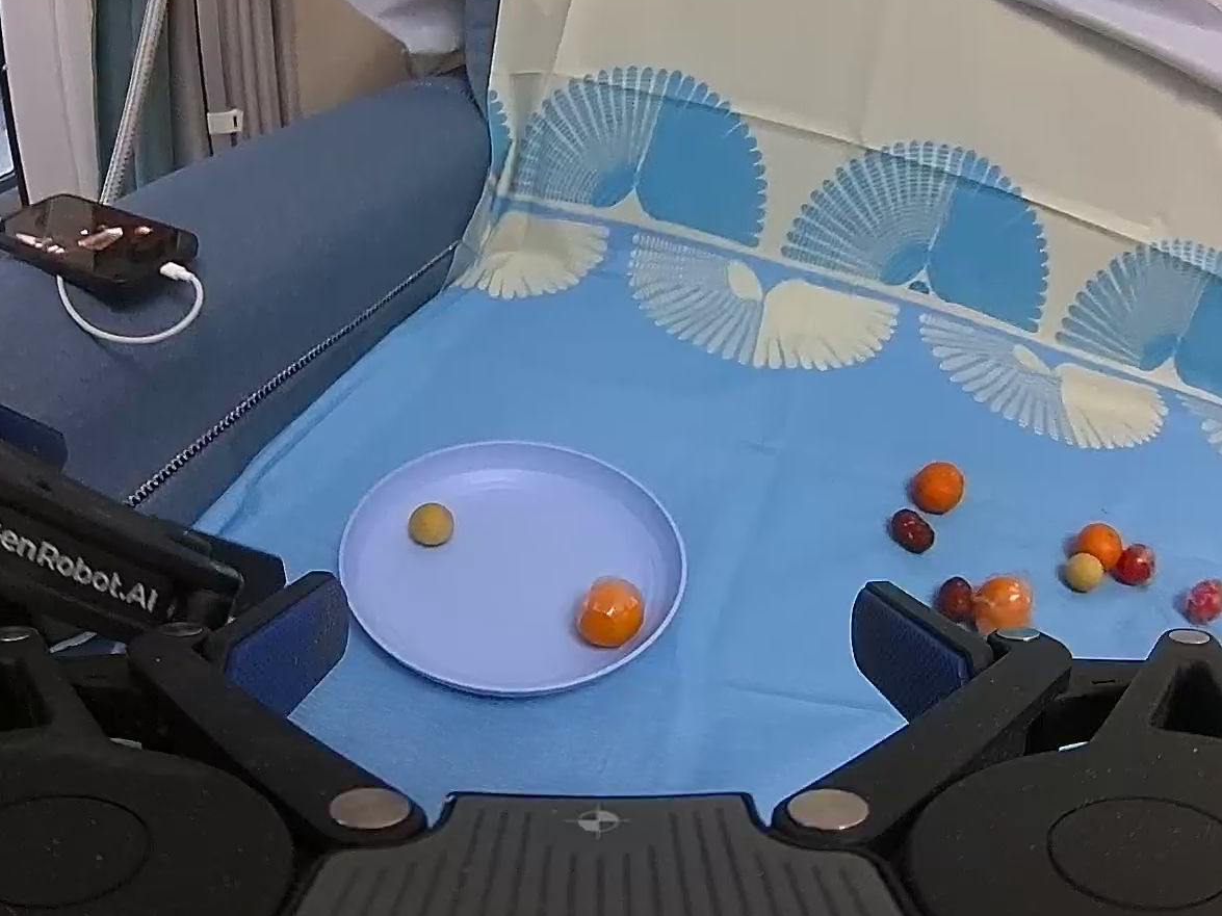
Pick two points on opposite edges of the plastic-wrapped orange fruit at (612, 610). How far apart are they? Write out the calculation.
Physical size ≈ 3.8 cm
Opposite edges: (600, 646), (623, 580)
Apparent size = √((623 - 600)² + (646 - 580)²) = 70 px
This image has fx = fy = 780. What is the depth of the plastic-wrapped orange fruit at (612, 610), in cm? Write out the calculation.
Distance = focal length · physical size / apparent size = 780 · 3.8 / 70 = 42.3 cm
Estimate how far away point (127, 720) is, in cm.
7.4
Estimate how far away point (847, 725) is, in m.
0.372
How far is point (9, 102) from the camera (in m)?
0.873
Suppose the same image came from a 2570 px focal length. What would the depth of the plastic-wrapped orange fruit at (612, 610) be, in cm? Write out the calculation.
Distance = focal length · physical size / apparent size = 2570 · 3.8 / 70 = 139.5 cm
